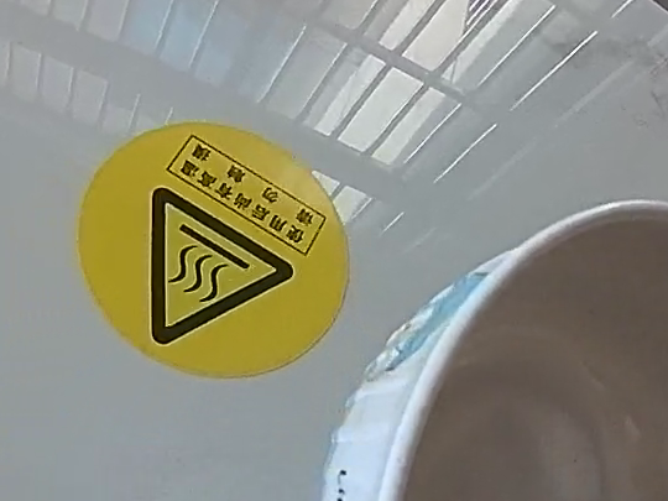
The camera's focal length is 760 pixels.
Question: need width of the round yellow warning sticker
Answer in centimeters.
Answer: 9.5cm

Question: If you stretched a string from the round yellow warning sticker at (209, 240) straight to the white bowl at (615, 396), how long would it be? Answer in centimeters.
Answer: 14.9cm

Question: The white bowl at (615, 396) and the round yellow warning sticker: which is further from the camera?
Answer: The round yellow warning sticker

